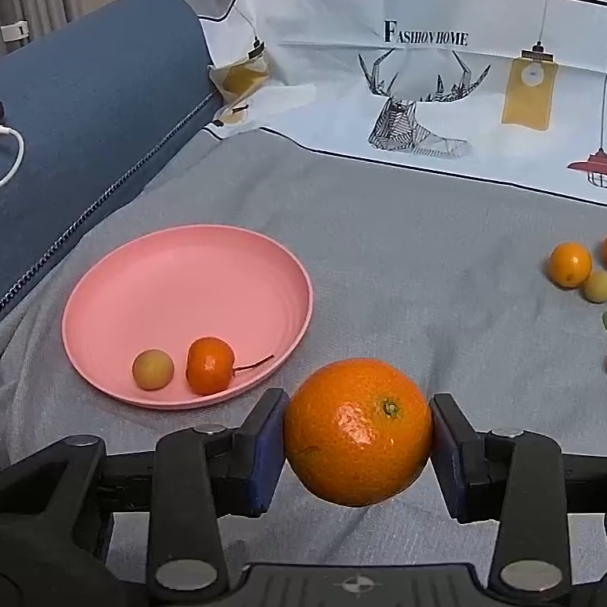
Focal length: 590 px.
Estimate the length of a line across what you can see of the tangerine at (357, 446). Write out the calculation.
Physical size ≈ 3.4 cm
Edge pixels: (357, 358), (357, 507)
Size in the image = 507 - 358 = 149 px
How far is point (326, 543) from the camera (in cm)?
31.4
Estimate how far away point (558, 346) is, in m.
0.44
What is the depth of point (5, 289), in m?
0.41
